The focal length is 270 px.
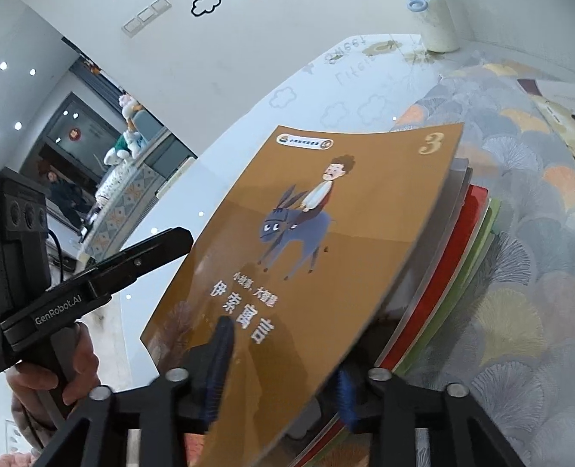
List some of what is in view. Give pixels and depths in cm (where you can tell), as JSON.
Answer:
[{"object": "fan-patterned cloth", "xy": [530, 253]}, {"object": "brown picture book", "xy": [337, 210], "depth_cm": 14.3}]

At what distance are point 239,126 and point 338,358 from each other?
0.493 metres

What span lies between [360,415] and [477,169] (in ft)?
0.677

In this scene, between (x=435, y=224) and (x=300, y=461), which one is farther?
(x=435, y=224)

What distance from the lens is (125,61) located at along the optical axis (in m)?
0.898

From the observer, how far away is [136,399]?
0.058 meters

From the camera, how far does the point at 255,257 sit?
15.9 centimetres

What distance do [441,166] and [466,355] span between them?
0.106 metres

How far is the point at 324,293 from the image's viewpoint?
11.4 cm

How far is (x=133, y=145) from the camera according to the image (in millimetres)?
1843

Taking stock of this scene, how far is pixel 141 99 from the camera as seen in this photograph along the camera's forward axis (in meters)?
1.047

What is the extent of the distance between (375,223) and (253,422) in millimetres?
107

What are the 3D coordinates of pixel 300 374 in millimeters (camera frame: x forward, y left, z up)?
(95, -6, -56)

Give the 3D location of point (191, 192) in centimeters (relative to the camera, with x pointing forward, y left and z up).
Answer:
(43.9, 16.7, 7.4)

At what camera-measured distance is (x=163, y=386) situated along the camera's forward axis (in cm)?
6.5

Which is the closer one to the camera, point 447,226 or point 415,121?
point 447,226

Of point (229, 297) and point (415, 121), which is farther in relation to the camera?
point (415, 121)

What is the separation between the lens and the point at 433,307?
110 mm
